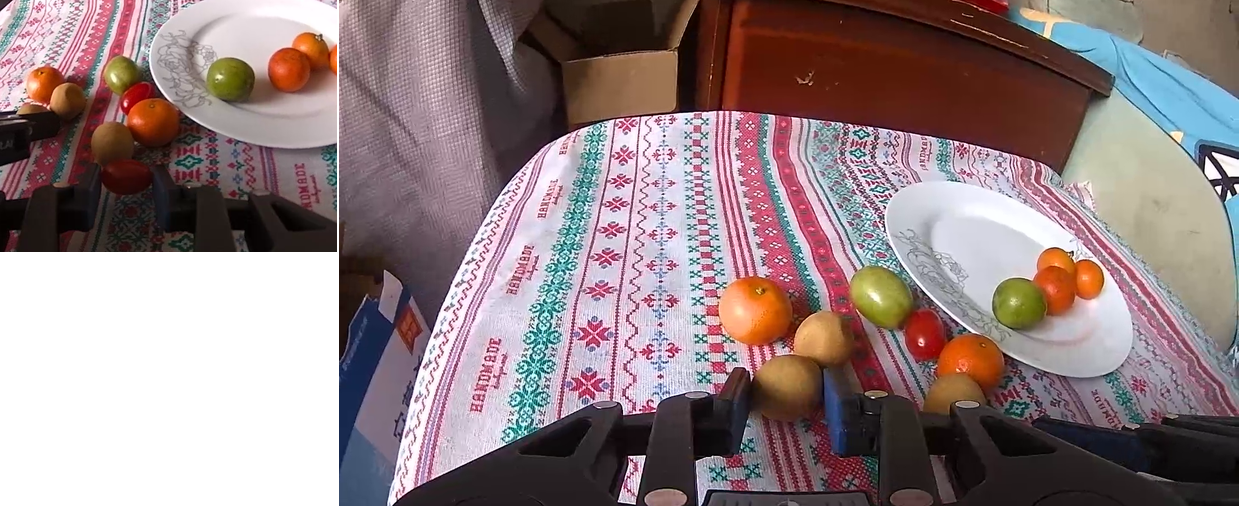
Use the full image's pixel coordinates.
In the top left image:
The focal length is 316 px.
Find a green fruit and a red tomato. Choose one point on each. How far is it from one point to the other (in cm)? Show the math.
Green fruit: at (229, 79), depth ≈ 19.9 cm
Red tomato: at (126, 176), depth ≈ 13.5 cm
Offset across the image ≈ 8.3 cm
Depth offset = 19.9 - 13.5 = 6.4 cm
Straight-line distance = √(offset across the image² + depth offset²) = √(8.3² + 6.4²) = 10.5 cm
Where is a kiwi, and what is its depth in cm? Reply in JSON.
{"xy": [112, 143], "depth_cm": 18.3}
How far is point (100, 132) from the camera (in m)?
0.188
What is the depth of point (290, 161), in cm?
17.1
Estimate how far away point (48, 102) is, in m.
0.253
